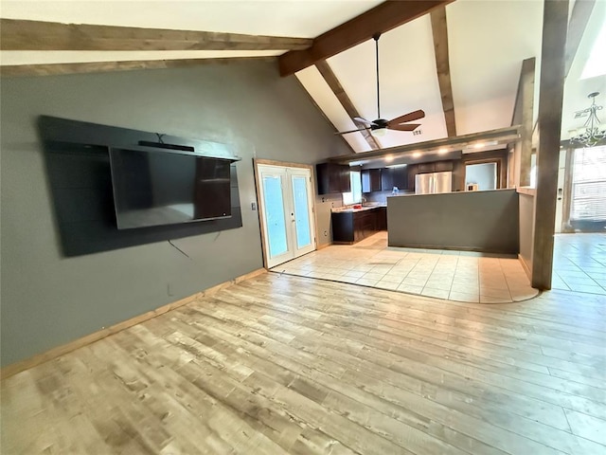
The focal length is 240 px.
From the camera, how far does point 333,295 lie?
3336mm

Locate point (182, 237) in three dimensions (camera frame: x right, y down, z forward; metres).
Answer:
(-1.70, 0.14, 3.40)

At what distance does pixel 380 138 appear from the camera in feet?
24.1

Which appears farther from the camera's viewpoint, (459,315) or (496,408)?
(459,315)

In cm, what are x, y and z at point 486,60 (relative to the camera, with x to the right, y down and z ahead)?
(336, -306, 443)

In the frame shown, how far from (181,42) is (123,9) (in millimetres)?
736

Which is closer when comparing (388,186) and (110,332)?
(110,332)

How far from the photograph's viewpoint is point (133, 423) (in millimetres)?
1570

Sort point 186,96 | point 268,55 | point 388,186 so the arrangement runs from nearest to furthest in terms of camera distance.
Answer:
point 186,96, point 268,55, point 388,186

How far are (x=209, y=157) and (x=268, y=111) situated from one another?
2022 mm

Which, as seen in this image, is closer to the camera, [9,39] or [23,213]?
[9,39]

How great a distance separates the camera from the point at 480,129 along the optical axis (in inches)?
260

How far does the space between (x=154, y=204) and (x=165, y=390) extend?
1975mm

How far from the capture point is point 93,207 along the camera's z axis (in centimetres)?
261

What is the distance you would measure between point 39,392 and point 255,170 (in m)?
3.73

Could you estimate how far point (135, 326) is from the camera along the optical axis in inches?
113

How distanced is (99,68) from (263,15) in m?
1.93

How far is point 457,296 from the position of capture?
3025 millimetres

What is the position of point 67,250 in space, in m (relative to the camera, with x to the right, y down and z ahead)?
(-2.40, 0.24, 2.47)

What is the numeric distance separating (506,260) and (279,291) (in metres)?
4.10

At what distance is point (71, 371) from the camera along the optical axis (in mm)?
2178

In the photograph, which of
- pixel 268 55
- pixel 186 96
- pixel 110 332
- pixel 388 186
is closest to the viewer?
pixel 110 332

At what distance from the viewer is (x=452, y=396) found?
62.3 inches
